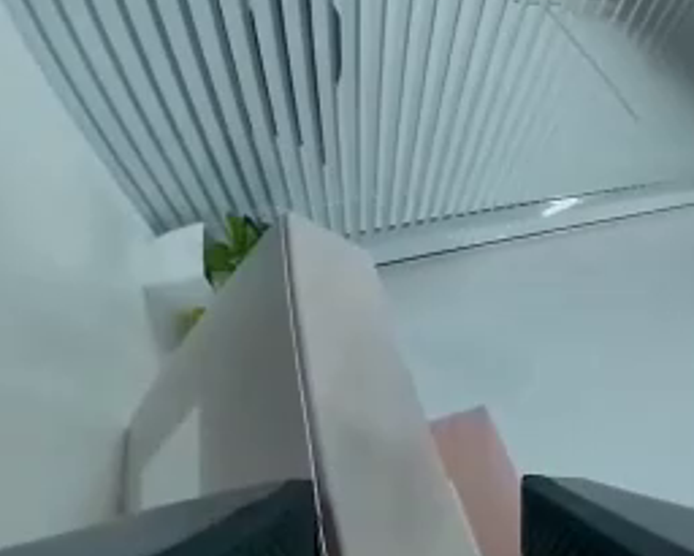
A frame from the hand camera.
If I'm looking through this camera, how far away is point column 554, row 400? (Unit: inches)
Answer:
The camera is 31.9 inches from point column 554, row 400.
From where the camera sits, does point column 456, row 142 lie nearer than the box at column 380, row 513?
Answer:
No.
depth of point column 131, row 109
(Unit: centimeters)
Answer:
Roughly 35.2 centimeters from the viewpoint.
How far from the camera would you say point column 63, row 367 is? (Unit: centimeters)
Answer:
I'd estimate 25.8 centimeters.
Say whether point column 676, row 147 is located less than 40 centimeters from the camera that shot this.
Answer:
No.
